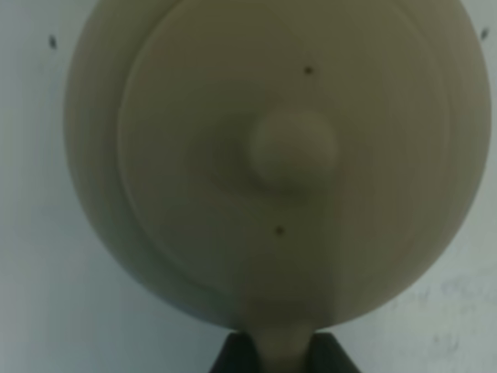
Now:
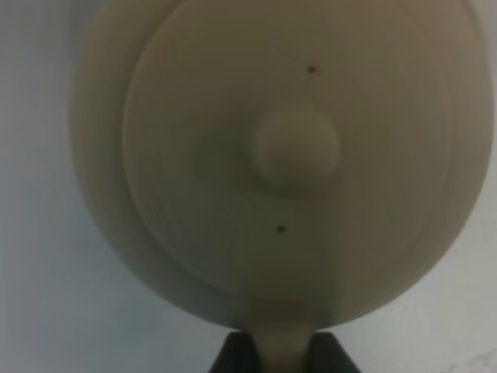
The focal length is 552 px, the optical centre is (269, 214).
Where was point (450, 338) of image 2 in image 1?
[418, 283]
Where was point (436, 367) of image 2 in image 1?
[408, 306]
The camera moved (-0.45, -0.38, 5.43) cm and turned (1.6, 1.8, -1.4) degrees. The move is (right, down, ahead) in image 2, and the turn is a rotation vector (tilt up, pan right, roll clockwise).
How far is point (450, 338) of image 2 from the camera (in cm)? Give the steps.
Match in image 1: (418, 283)
Lens distortion: small
Without the rotation = (418, 283) rotated by (-1.6, -1.8, 1.4) degrees = (398, 302)
Shift in x = 398 − 450 = -52 px
Pixels from centre = 398 − 269 = 129 px
Depth = (focal length × move right − pixels from centre × move ahead) / shift = (552 × (-0.45) − 129 × 5.43) / (-52) = (-248.4 − 700.47) / (-52) = -948.87 / (-52) = 18.2 cm
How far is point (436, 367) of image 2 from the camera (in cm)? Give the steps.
Match in image 1: (408, 306)
Lens distortion: small
Without the rotation = (408, 306) rotated by (-1.6, -1.8, 1.4) degrees = (388, 324)
Shift in x = 388 − 436 = -48 px
Pixels from centre = 388 − 269 = 119 px
Depth = (focal length × move right − pixels from centre × move ahead) / shift = (552 × (-0.45) − 119 × 5.43) / (-48) = (-248.4 − 646.17) / (-48) = -894.57 / (-48) = 18.6 cm
